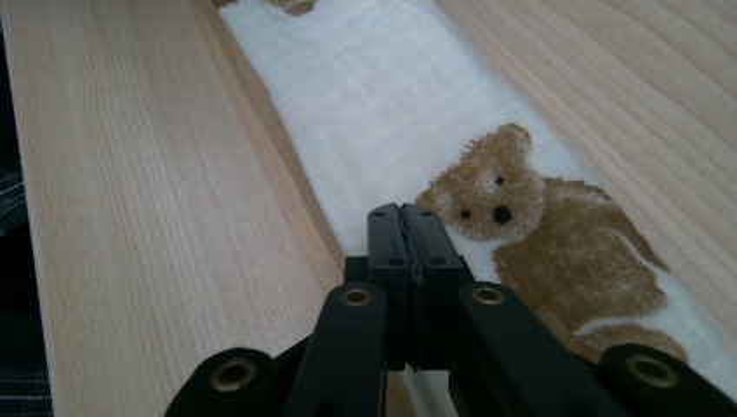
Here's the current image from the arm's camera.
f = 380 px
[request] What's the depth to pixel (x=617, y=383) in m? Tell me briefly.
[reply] About 0.053 m.
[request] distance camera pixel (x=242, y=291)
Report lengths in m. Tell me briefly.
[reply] Pixel (x=242, y=291) sits about 0.116 m away.
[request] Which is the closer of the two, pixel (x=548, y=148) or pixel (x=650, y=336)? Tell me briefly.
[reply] pixel (x=650, y=336)
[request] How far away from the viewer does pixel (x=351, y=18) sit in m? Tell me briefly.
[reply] That's 0.158 m.
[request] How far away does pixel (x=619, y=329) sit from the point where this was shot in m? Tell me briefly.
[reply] 0.084 m.
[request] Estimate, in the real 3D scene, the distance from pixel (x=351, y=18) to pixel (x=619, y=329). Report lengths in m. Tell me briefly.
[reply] Looks like 0.144 m.
